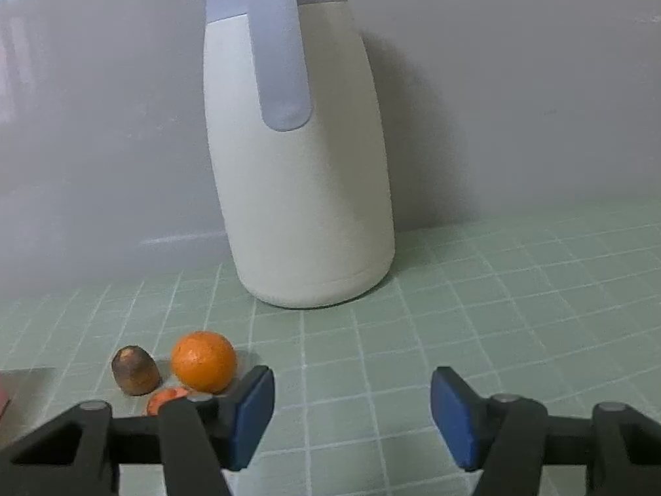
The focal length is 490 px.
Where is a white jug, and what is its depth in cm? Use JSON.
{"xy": [297, 145], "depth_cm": 30.3}
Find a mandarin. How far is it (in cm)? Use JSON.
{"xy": [203, 361], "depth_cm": 27.2}
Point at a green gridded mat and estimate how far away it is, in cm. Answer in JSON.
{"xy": [562, 315], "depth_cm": 31.4}
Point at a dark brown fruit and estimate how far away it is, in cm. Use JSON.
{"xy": [136, 371], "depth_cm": 28.4}
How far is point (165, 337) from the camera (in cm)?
35.0
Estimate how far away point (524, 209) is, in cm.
47.4
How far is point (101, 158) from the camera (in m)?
0.429
